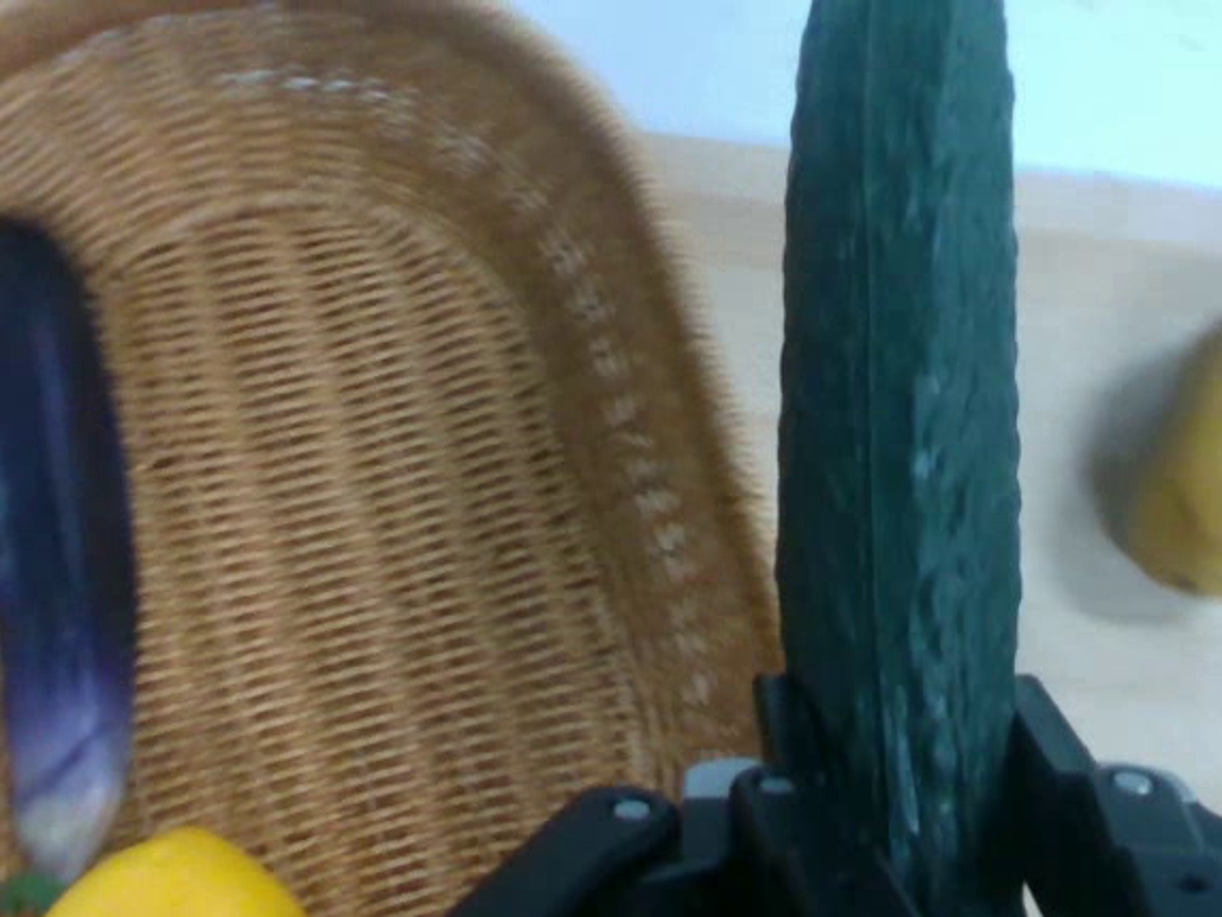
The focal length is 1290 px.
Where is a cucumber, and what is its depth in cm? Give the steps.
Location: (898, 473)
Edges: (778, 456), (1017, 456)
Apparent size = 1017 - 778 = 239 px
Physical size ≈ 3.0 cm
Depth = focal length · physical size / apparent size = 1290 · 3.0 / 239 = 16.2 cm
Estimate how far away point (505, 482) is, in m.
0.394
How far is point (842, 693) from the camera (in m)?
0.155
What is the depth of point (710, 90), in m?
0.416
